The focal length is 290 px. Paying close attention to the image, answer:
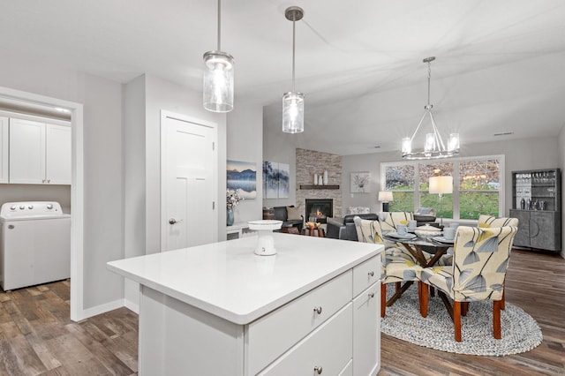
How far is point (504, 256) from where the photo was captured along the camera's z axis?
2318mm

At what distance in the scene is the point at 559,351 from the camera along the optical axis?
2.19 meters

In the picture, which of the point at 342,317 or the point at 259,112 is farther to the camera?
the point at 259,112

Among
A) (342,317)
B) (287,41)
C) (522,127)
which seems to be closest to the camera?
(342,317)

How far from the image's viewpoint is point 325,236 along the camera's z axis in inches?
259

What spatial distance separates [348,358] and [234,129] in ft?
10.5

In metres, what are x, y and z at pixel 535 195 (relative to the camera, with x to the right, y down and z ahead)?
(5.12, 0.15, 5.86)

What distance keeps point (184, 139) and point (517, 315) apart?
12.6 ft

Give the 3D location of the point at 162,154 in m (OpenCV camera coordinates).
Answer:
(-1.24, -0.34, 3.01)

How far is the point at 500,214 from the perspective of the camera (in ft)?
21.0

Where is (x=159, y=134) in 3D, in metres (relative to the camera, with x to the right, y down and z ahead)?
(-1.27, -0.55, 2.99)

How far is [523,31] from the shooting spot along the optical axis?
8.18ft

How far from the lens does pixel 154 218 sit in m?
2.96

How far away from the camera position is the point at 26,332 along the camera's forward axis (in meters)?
2.53

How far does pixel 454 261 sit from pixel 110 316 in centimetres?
324

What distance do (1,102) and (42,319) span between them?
9.12 ft

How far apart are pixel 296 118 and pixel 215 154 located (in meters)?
1.86

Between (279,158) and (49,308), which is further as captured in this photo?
(279,158)

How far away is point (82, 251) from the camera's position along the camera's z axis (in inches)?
112

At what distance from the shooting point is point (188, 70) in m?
2.88

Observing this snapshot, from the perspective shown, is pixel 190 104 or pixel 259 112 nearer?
pixel 190 104

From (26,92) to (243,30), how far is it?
78.3 inches

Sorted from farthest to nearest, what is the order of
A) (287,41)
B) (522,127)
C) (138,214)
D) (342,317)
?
(522,127) > (138,214) > (287,41) > (342,317)
